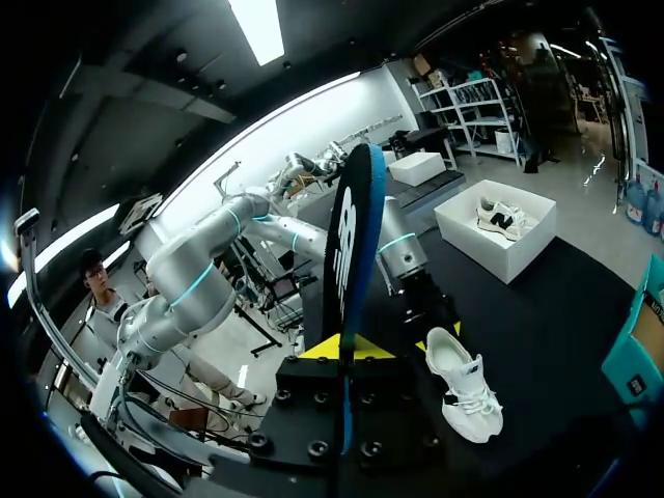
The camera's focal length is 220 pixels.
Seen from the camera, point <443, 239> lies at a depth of 0.84 m.
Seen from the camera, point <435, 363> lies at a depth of 0.41 m.
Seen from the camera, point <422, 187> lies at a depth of 1.38 m.
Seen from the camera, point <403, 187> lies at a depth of 1.54 m.
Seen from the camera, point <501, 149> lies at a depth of 2.53 m.
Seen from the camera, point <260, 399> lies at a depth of 1.46 m.
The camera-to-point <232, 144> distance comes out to 3.73 m.
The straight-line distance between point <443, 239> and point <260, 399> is 1.85 m.
